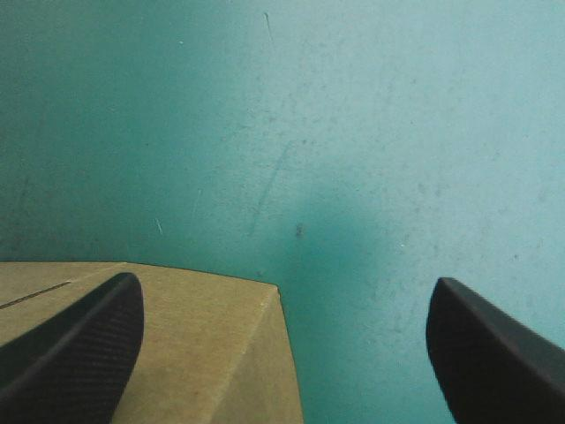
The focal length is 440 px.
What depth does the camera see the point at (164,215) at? 11.6 inches.
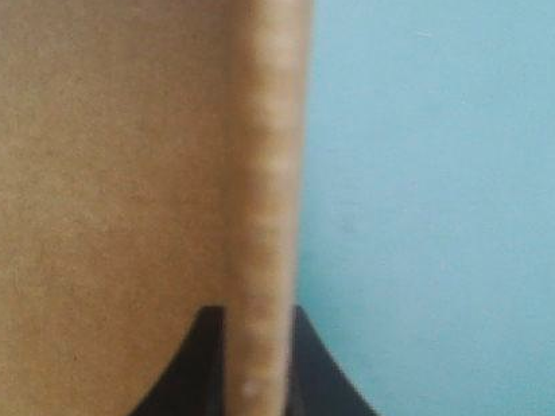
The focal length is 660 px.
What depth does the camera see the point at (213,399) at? 3.5 inches.
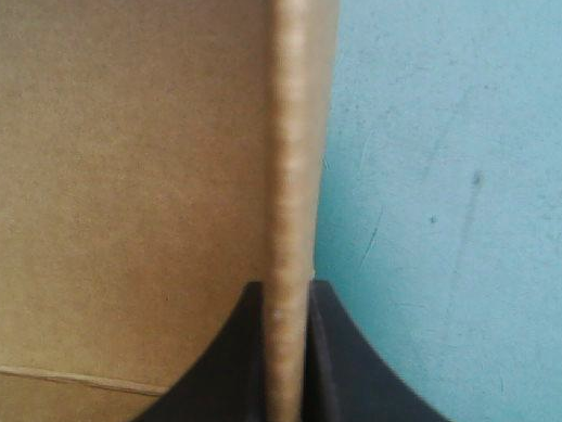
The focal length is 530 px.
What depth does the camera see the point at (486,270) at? 13.0 inches.
